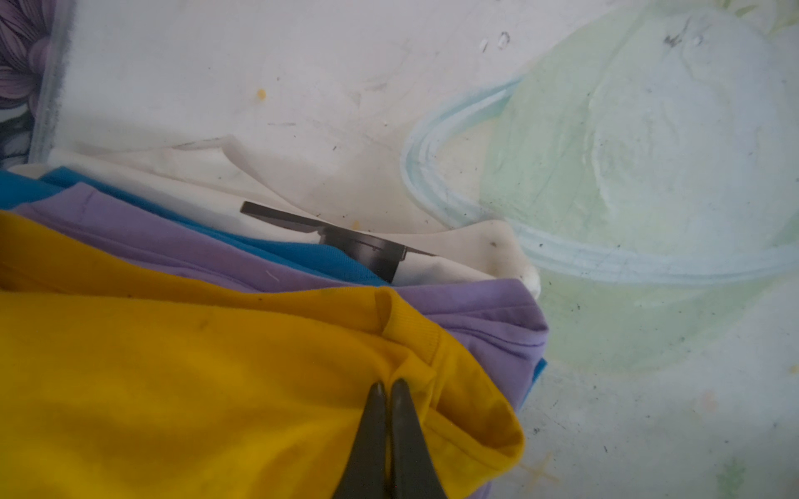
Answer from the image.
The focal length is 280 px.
vertical distance from gripper axis to the cloth at (489, 312) (end-effector frame)? Answer in centimetres.
0.7 cm up
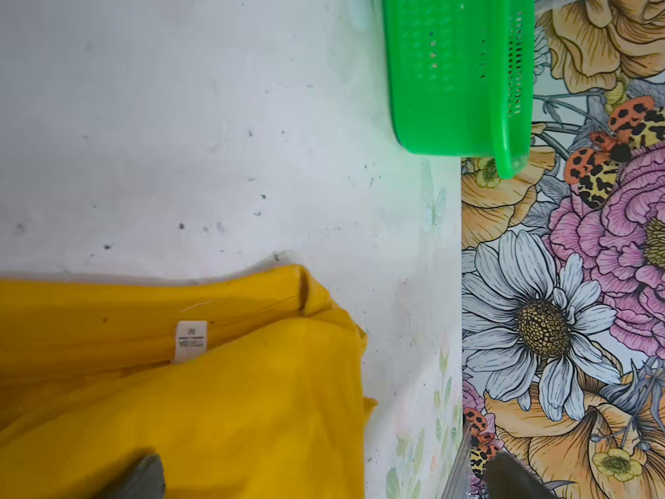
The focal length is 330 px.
vertical distance from gripper axis to the white label at (191, 330) (end-effector frame)? Answer in centimetres.
1.1 cm up
